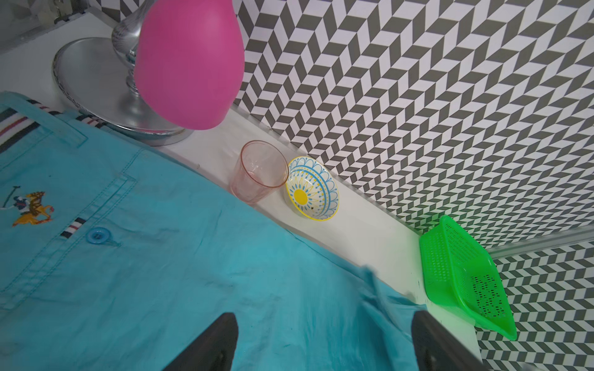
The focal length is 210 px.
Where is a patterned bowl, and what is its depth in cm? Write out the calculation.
Location: (312, 191)
Opposite edges: (294, 206), (328, 172)
Apparent span = √((328 − 294)² + (206 − 172)²) = 48 px
Actual span ≈ 10.4 cm
Distance from the camera = focal length × actual span / apparent span = 210 × 10.4 / 48 = 45.5 cm
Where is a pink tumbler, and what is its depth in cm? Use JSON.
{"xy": [188, 70], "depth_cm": 17.6}
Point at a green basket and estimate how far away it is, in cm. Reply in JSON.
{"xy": [456, 289], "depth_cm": 51.3}
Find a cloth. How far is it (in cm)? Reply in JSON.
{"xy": [108, 305], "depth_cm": 21.8}
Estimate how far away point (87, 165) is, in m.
0.247
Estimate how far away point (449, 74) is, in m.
0.346
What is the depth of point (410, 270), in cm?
61.9
